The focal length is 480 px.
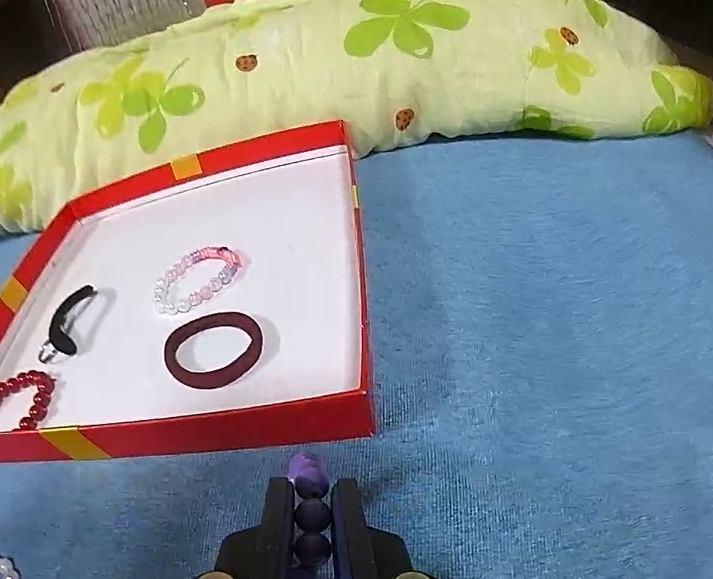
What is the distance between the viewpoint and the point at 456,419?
7.34 inches

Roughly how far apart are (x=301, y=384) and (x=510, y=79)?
0.962ft

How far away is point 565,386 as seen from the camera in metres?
0.191

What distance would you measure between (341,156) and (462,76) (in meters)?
0.117

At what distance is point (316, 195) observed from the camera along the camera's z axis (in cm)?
33.2

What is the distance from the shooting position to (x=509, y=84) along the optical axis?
34.6 cm

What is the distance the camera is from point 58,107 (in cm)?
41.1

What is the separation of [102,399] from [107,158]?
10.97 inches

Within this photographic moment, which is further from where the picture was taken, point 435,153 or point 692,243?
point 435,153

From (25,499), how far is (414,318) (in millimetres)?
220

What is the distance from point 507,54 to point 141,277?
32.6cm

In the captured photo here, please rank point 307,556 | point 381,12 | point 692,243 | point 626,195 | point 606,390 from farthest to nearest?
point 381,12, point 626,195, point 692,243, point 606,390, point 307,556

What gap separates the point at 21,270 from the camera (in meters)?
0.314

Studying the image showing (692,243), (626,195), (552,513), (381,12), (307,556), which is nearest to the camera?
(307,556)

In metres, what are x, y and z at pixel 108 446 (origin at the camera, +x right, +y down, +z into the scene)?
(-0.111, 0.068, 0.186)

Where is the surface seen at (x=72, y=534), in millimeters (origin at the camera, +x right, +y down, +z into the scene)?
(-126, 106, 165)

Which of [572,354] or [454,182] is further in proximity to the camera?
[454,182]

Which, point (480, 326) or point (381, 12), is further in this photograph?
point (381, 12)

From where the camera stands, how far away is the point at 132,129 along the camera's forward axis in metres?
0.397

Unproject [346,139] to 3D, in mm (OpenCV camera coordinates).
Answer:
(-5, -111, 340)

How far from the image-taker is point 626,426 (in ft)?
0.557

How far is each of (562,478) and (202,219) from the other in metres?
0.290

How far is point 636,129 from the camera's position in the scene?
364mm
